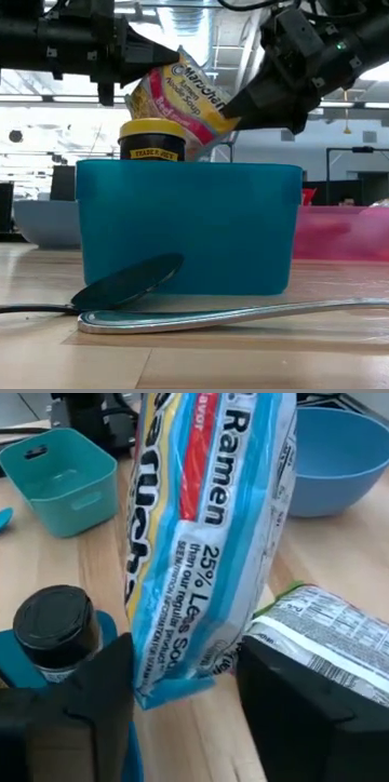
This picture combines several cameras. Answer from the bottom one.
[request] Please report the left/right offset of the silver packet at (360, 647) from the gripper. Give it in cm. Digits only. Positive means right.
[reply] 12.2
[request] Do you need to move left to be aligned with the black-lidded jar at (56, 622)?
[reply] yes
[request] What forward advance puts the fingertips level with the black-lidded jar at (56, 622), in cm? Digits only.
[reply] 7.3
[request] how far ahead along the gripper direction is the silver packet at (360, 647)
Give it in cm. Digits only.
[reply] 10.3
